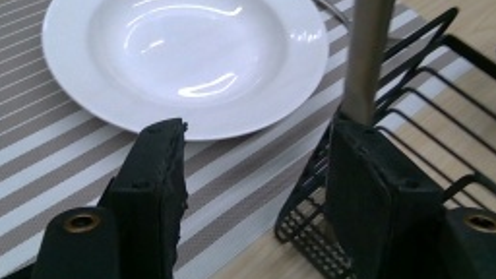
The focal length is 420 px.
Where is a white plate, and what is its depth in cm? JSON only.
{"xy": [185, 31], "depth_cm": 35.0}
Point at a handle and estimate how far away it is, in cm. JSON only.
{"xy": [367, 39], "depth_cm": 12.2}
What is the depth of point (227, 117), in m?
0.275
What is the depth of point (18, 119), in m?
0.294
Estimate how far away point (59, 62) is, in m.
0.283
